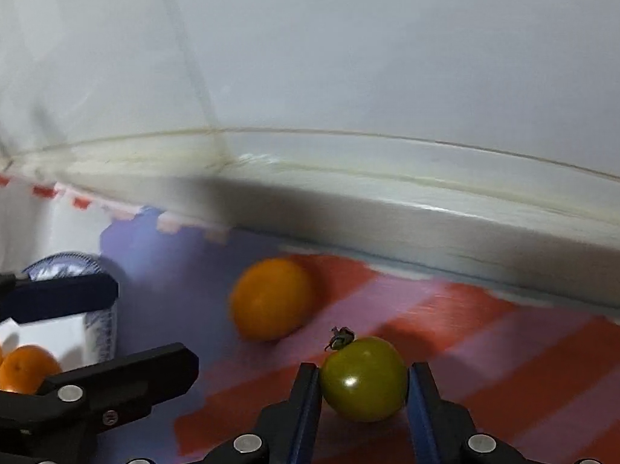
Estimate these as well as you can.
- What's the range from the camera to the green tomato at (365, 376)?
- It's roughly 11 cm from the lens.
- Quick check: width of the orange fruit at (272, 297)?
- Somewhere near 4 cm.
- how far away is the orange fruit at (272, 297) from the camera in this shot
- Close to 14 cm.
